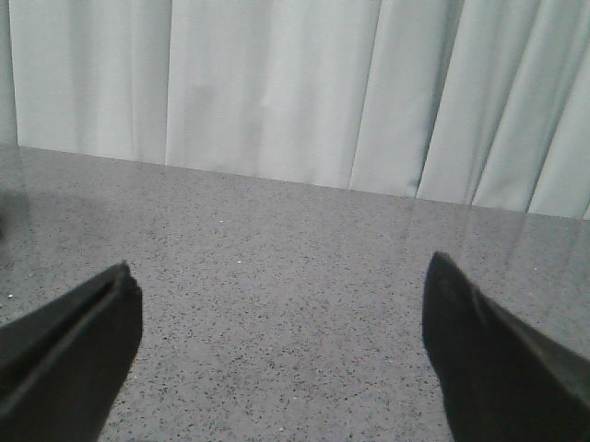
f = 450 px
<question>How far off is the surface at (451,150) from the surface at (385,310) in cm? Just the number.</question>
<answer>36.5</answer>
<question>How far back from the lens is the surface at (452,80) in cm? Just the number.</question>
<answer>68.4</answer>
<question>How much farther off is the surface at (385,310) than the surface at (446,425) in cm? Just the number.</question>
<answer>12.4</answer>
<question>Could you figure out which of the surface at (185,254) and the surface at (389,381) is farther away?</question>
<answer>surface at (185,254)</answer>
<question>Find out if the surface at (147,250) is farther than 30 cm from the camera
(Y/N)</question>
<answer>Y.</answer>
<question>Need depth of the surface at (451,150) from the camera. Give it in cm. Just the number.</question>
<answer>73.2</answer>
